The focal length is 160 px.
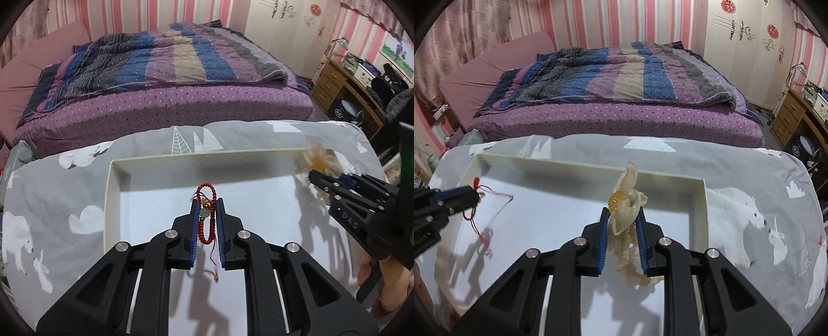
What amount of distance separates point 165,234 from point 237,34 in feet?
7.088

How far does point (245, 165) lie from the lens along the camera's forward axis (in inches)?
7.65

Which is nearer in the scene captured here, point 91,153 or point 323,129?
point 91,153

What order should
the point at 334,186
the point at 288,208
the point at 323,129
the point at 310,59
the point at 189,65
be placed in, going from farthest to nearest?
the point at 310,59 > the point at 189,65 > the point at 323,129 > the point at 288,208 > the point at 334,186

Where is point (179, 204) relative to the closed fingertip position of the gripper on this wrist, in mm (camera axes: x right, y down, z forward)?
(-30, 9, 42)

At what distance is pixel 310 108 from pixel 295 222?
103.2 cm

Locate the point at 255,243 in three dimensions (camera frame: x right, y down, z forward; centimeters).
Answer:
(2.3, 3.6, 6.6)

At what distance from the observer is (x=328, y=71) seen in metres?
1.413

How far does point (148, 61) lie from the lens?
79.7 centimetres

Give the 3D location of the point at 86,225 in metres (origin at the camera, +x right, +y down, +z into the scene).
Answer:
(-0.143, 0.072, 0.140)

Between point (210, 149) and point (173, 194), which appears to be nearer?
point (173, 194)

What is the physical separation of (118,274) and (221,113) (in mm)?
839

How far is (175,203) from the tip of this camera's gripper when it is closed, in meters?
0.056

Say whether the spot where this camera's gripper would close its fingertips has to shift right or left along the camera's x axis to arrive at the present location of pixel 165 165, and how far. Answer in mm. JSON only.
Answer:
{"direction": "left", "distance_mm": 45}

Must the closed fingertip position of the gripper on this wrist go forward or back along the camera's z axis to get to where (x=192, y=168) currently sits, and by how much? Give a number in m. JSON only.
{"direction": "forward", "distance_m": 0.049}

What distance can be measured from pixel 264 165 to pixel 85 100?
3.060ft

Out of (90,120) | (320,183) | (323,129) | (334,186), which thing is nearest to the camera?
(334,186)

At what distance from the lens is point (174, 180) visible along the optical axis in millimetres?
183

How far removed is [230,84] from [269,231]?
0.795m

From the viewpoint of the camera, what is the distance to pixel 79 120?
2.024 ft

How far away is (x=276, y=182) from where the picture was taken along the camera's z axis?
0.665 feet

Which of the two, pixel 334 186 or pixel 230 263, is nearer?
pixel 230 263

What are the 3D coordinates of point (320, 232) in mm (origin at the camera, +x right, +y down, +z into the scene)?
(160, 96, 169)

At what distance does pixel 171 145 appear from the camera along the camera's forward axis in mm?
210

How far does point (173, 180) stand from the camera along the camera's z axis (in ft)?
0.601

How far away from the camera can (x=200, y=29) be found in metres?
1.403

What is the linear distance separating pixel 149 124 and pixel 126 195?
67.8cm
